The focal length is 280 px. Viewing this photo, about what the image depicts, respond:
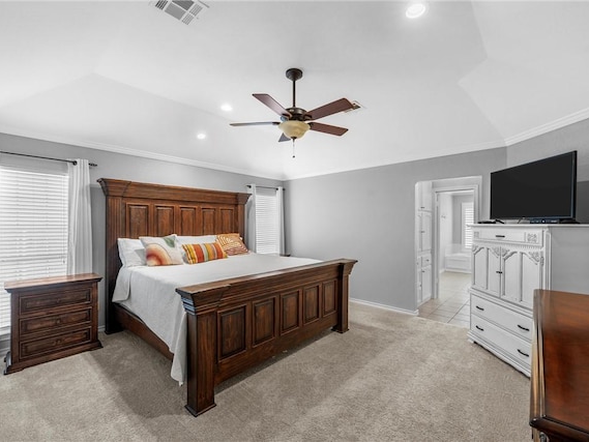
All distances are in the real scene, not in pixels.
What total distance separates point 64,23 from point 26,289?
2.44 meters

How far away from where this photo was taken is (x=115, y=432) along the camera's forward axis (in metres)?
1.94

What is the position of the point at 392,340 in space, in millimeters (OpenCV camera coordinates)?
(1198, 1448, 3408)

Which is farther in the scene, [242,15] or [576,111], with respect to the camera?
[576,111]

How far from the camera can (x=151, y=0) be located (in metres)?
1.87

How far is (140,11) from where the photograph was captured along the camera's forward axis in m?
1.98

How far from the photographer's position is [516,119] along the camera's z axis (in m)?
3.15

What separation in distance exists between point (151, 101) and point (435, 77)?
3.15 m

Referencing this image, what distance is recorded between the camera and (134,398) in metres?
2.30

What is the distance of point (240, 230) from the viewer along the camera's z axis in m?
5.28

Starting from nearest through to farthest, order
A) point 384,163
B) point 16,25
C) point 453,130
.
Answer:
point 16,25 < point 453,130 < point 384,163

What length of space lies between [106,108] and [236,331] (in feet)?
9.50

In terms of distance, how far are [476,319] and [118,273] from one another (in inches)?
176

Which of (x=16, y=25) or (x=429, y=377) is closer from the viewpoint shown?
(x=16, y=25)

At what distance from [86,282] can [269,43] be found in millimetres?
3095

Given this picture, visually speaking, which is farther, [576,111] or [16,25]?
[576,111]

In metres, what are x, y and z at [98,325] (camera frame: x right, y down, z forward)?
(-2.54, 1.36, 3.68)

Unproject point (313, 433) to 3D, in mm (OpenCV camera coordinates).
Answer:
(129, 1449, 1919)

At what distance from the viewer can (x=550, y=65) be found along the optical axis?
7.90 ft

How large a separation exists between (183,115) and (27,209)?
2.07 m

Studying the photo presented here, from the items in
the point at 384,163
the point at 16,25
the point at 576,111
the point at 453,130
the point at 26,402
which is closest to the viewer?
the point at 16,25

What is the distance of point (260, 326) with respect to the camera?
2693mm

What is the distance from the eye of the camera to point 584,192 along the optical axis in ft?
8.86
